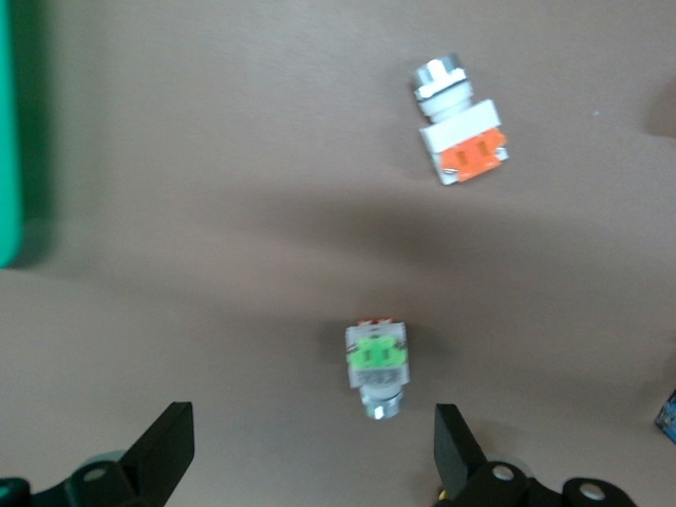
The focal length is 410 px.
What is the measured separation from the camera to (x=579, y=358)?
0.279 m

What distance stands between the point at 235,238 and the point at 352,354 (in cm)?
10.7

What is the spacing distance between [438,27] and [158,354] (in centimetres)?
28.3

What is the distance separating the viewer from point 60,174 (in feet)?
0.856

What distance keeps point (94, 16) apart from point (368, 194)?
0.187 m

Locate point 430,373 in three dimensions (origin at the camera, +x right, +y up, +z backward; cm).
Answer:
(6.3, -8.2, -29.0)

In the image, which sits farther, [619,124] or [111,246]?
[111,246]

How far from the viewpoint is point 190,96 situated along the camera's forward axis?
0.797 ft

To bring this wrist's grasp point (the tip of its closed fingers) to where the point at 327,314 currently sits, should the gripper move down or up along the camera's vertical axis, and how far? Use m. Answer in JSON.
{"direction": "up", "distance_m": 0.024}

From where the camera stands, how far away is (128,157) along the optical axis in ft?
0.839

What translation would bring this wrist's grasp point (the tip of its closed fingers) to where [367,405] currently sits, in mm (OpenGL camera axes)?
(28, -37, -112)

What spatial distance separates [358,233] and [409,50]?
0.362ft

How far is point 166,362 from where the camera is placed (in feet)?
0.988

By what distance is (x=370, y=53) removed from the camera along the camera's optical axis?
23.0cm

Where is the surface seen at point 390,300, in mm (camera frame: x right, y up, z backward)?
(33, -28, -275)

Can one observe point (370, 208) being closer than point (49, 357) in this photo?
Yes

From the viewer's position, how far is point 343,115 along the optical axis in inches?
9.50

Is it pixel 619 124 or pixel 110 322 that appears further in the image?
pixel 110 322

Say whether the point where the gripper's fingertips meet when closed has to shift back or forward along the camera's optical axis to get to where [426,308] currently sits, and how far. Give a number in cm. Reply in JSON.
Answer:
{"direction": "forward", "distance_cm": 11.1}

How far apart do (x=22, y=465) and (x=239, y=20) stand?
0.388 meters

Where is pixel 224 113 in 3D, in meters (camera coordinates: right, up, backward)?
(-0.070, 0.087, -0.245)

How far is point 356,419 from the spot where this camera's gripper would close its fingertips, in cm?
15.5

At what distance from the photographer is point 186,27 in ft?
0.759

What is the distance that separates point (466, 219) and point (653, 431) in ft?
0.698

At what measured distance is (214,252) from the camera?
27.2 centimetres

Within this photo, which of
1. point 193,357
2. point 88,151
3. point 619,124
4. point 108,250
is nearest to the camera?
point 619,124

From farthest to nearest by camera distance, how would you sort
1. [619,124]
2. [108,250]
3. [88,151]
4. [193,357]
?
[193,357] → [108,250] → [88,151] → [619,124]
